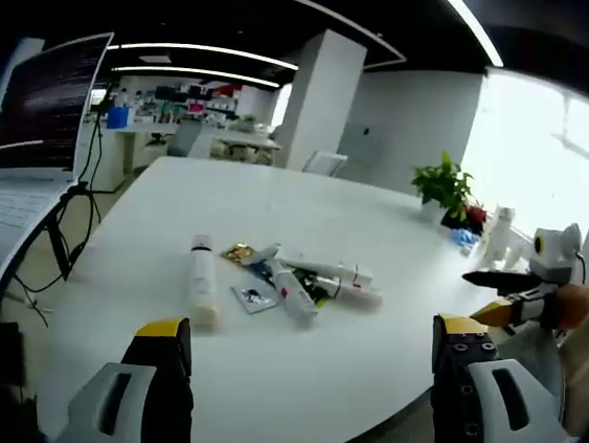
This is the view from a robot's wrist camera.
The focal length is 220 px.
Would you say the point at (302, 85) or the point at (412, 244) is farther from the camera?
the point at (302, 85)
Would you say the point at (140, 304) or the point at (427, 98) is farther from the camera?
the point at (427, 98)
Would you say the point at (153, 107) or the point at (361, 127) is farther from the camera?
the point at (153, 107)
